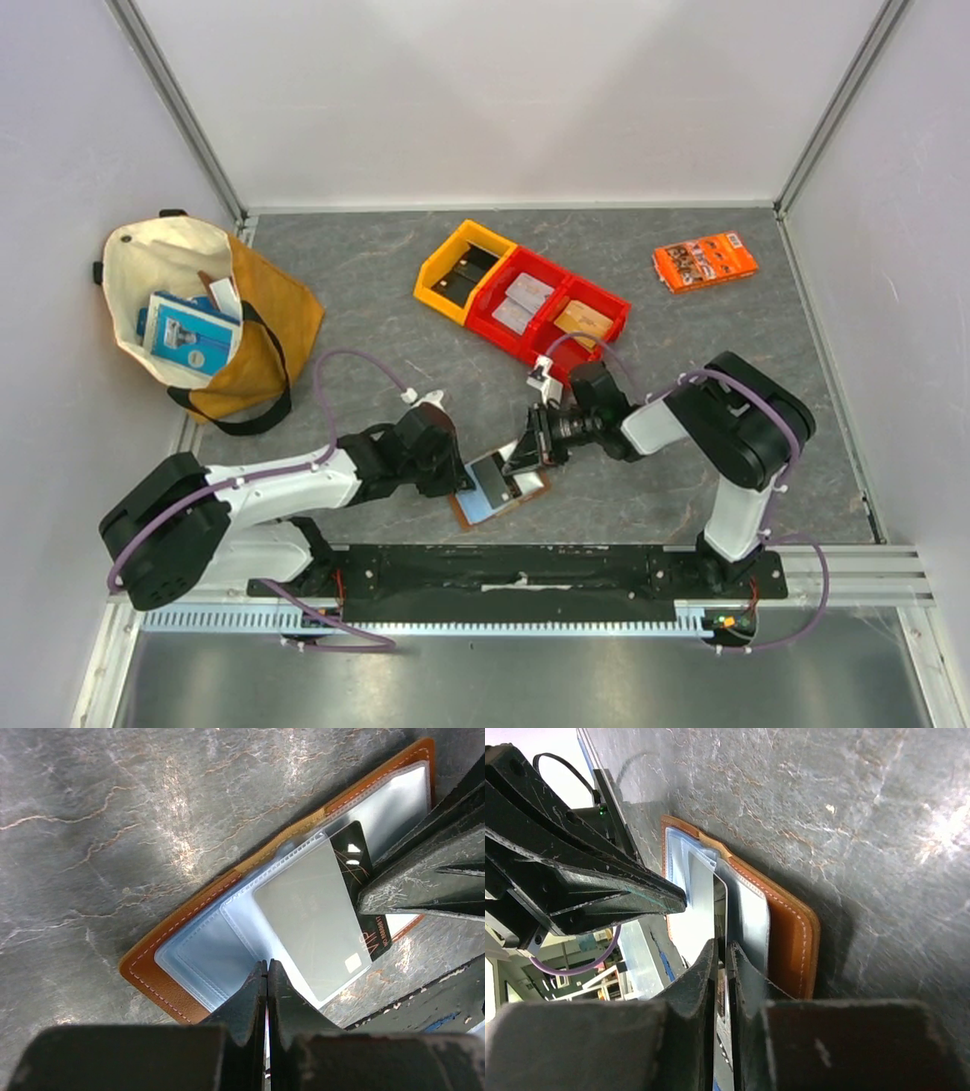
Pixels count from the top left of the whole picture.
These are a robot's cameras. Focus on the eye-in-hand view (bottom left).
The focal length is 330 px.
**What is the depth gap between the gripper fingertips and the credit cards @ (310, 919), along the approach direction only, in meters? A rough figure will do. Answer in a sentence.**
Measured along the approach axis, the fingertips are short of the credit cards @ (310, 919) by 0.02 m.

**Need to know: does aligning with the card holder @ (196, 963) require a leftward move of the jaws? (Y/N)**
Y

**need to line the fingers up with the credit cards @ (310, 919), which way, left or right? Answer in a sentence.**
From the hand's current position, the credit cards @ (310, 919) is to the right.

